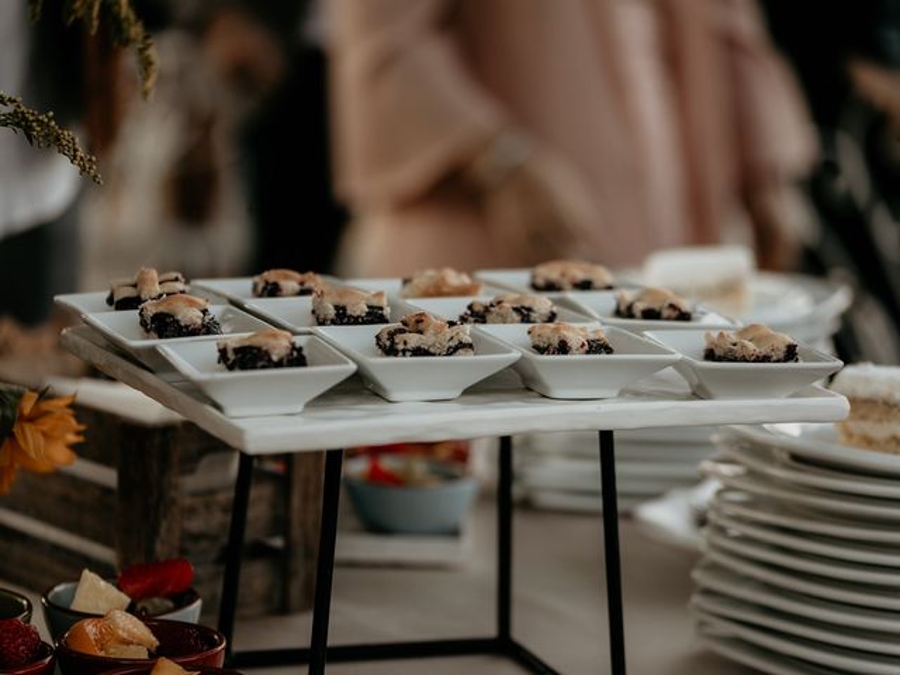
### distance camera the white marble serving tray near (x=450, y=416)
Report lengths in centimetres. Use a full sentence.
The white marble serving tray near (x=450, y=416) is at a depth of 106.6 cm.

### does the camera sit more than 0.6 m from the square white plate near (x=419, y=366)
yes

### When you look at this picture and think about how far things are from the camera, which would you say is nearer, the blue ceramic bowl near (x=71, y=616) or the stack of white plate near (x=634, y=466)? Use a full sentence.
Between the blue ceramic bowl near (x=71, y=616) and the stack of white plate near (x=634, y=466), the one more in the foreground is the blue ceramic bowl.

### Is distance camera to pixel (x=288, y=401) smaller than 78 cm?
no

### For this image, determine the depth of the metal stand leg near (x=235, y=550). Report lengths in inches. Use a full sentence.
The metal stand leg near (x=235, y=550) sits 50.5 in from the camera.

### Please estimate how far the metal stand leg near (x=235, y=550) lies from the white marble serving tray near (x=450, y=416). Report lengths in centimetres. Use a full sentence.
The actual distance between the metal stand leg near (x=235, y=550) and the white marble serving tray near (x=450, y=416) is close to 27.0 cm.

